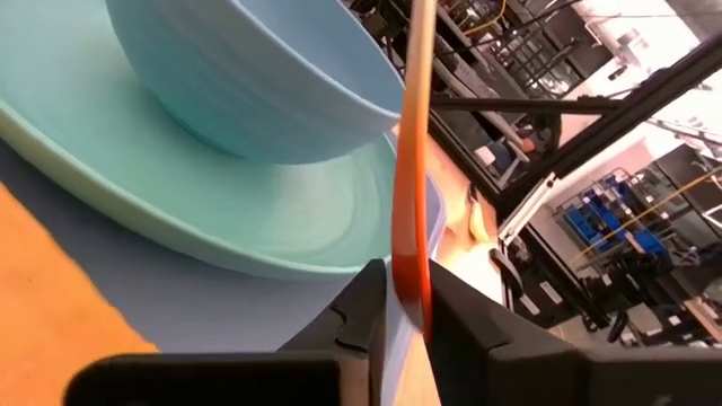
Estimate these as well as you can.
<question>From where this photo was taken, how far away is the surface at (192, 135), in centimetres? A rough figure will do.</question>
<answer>About 17 cm from the camera.</answer>
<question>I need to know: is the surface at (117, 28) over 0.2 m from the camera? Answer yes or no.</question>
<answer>no</answer>
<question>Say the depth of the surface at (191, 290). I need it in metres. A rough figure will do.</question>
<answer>Its depth is about 0.13 m.</answer>
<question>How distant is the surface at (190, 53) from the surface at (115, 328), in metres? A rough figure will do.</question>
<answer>I'd say 0.08 m.</answer>
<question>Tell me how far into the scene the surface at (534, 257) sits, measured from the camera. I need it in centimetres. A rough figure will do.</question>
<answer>About 62 cm from the camera.</answer>
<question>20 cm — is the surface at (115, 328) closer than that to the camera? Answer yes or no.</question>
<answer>yes</answer>
